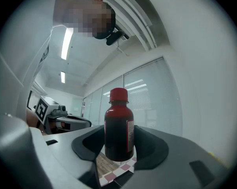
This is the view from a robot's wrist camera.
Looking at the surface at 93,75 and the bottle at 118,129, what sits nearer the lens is the bottle at 118,129.
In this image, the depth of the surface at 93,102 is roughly 227 centimeters.
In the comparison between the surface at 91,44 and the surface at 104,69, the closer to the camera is the surface at 91,44.
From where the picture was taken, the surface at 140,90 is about 108 centimeters away.
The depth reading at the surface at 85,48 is 147 centimeters.
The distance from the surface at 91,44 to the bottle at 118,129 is 216 centimeters.
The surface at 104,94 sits 189 centimeters from the camera.
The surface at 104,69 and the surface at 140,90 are 184 centimeters apart.
